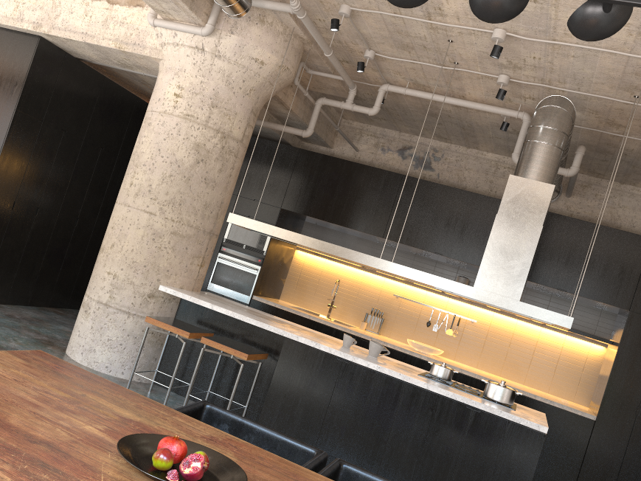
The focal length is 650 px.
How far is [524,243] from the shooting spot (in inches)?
212

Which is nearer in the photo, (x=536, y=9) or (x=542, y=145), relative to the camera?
(x=536, y=9)

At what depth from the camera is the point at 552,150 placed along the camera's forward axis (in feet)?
17.9

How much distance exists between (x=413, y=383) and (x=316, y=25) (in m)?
3.53

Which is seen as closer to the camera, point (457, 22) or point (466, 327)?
point (457, 22)

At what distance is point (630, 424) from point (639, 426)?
9 centimetres

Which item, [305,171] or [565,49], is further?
[305,171]

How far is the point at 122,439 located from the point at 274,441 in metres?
1.09

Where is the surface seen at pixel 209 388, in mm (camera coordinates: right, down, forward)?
(-998, 1325, 5819)

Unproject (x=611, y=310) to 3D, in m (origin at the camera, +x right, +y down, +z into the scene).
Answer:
(3.56, 0.86, 8.12)

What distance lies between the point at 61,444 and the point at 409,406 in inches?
141

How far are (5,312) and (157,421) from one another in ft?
18.0

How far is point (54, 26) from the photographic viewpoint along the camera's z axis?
22.4 feet

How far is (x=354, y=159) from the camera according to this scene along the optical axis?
9.62 m

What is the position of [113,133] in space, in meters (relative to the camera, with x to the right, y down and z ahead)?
(-2.73, -1.42, 8.57)

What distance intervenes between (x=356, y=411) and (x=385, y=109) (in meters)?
4.53

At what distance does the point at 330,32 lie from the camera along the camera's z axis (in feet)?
21.2

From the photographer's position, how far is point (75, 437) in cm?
211

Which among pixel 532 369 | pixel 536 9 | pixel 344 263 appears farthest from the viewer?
pixel 344 263

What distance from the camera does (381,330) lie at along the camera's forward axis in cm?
913

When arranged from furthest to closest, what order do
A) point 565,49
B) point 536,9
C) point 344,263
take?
point 344,263, point 565,49, point 536,9

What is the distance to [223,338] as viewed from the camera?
572cm

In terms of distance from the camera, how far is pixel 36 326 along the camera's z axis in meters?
7.04
